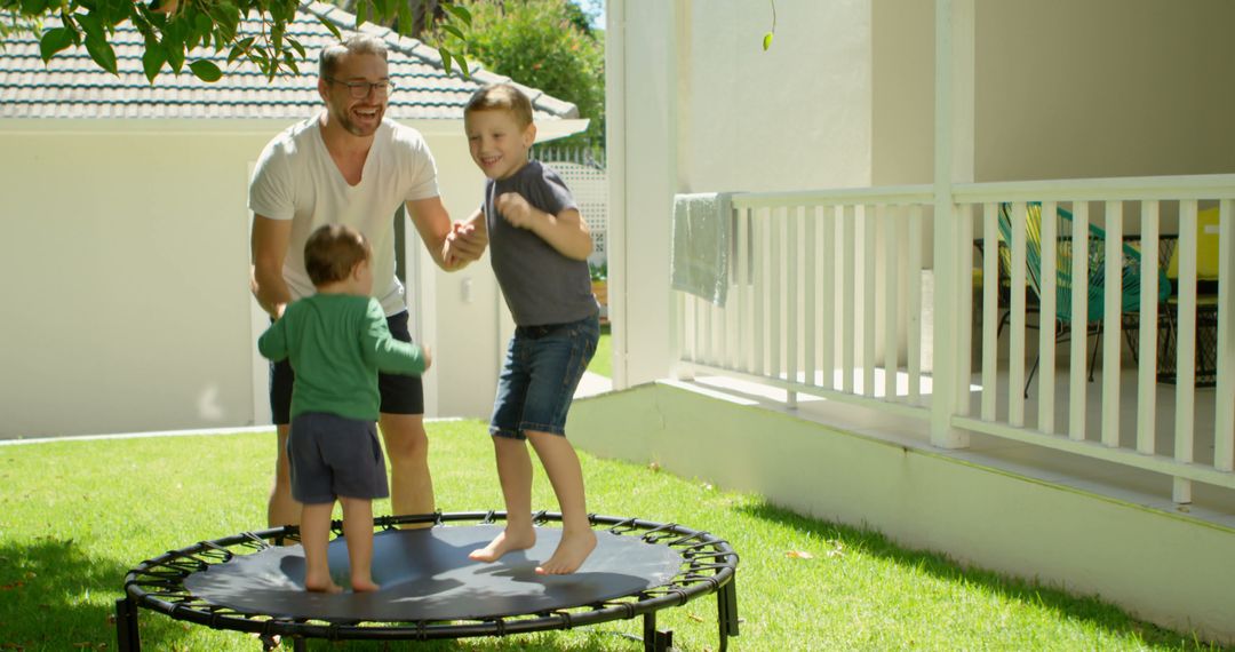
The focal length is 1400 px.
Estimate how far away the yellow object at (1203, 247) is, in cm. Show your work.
Edges: (1202, 209), (1202, 280)
Real size: about 37.3 cm
Apparent size = 280 - 209 = 71 px
Distance = focal length * real size / apparent size = 1400 * 37.3 / 71 = 735.5 cm
